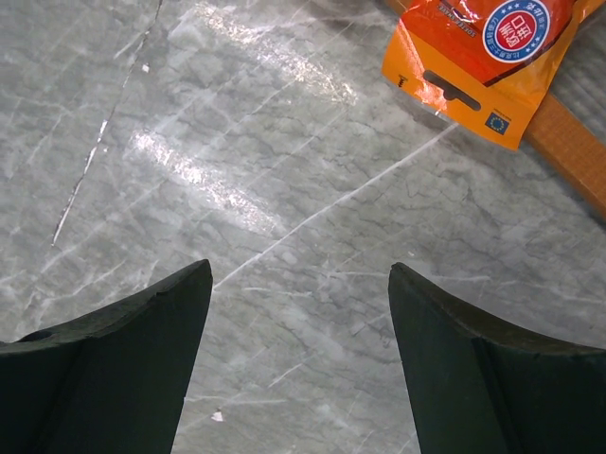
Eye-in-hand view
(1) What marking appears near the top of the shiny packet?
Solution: A round blue and white emblem
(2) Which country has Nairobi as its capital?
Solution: Kenya
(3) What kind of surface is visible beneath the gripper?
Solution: A grey, stone-look surface
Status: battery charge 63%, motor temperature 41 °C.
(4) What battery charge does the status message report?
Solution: 63%
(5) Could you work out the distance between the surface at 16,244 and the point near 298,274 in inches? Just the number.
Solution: 8.7
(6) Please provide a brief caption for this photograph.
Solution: Gripper above a surface with an orange packet
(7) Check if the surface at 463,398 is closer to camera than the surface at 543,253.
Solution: Yes.
